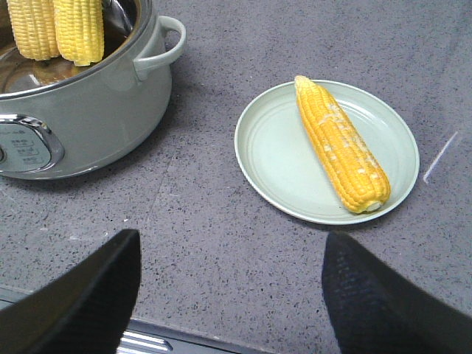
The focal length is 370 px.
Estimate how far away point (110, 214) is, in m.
0.376
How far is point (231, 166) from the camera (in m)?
0.412
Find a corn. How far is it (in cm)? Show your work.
Location: (359, 181)
Edge pixels: (317, 153), (356, 131)
Span in pixels = sqrt((356 - 317)**2 + (153 - 131)**2) = 45 px
True span ~ 4.6 cm
Depth = focal length * true span / span in pixels = 370 * 4.6 / 45 = 37.8 cm
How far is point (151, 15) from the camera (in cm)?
34.9
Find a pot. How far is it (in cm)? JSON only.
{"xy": [71, 119], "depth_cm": 31.7}
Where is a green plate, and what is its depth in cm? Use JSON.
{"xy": [279, 164], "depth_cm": 40.4}
